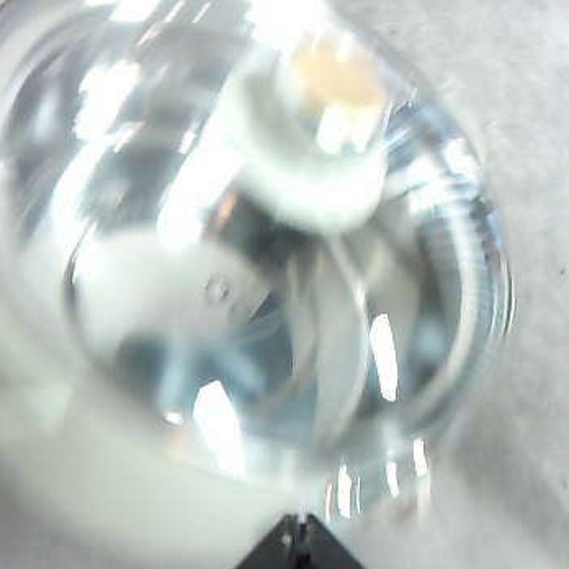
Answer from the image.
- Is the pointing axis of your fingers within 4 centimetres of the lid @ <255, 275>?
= yes
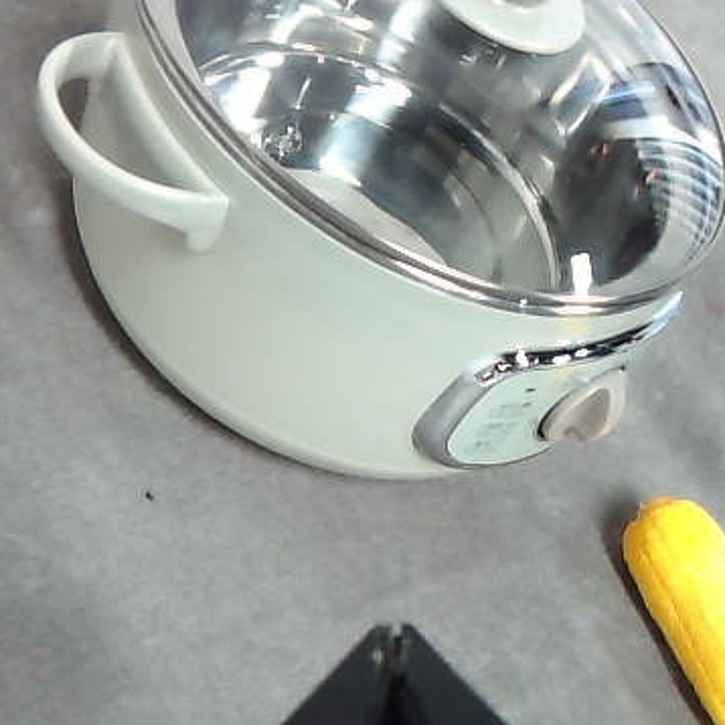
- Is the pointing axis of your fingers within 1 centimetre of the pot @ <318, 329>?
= no
